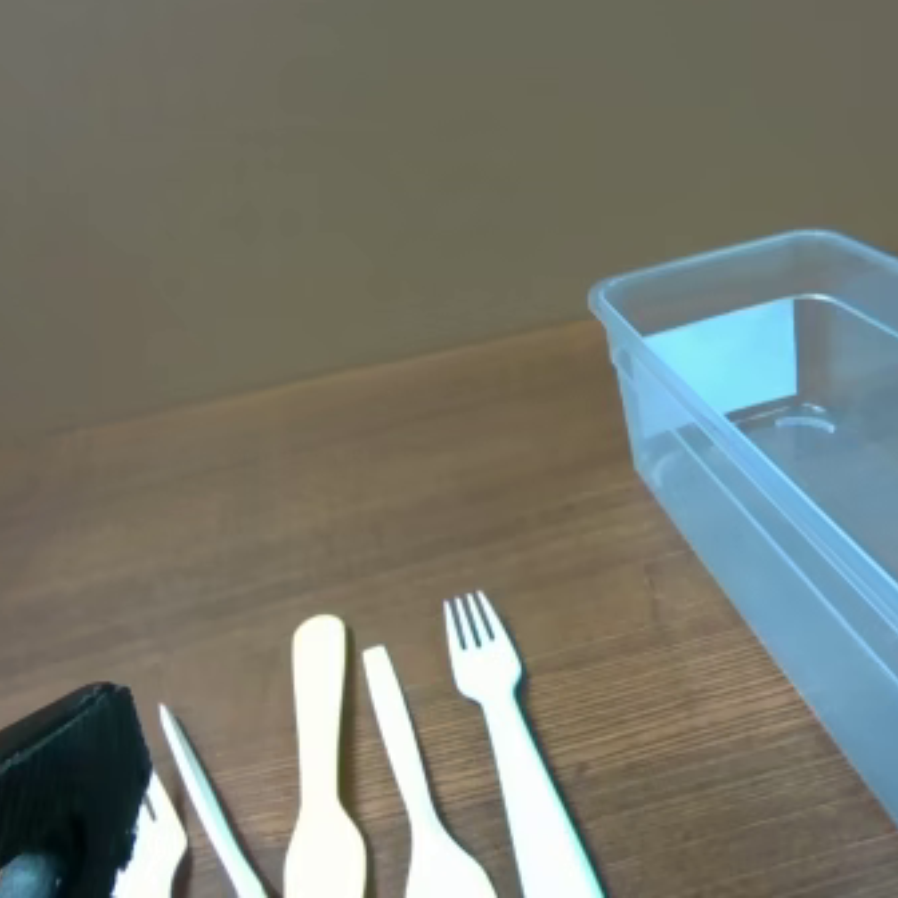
1. Is the white plastic utensil at (324,853) left or right of the gripper, and by how much?
Probably 7.7 centimeters left.
2. Q: in the gripper's frame, how should the end effector translate to align with the white fork at (525,776)?
Roughly 1.2 centimeters left and 17.1 centimeters down.
3. In the image seen by the wrist camera, must the arm shift upward or downward to aim at the white plastic utensil at (324,853)?
Go down to aim at the white plastic utensil at (324,853).
4. How far in the gripper's pointing direction does the white plastic utensil at (324,853) lie beyond the fingertips?
Around 12.1 centimeters forward.
5. How far into the scene is the white fork at (525,776), counting from the camera?
Maybe 30.0 centimeters.
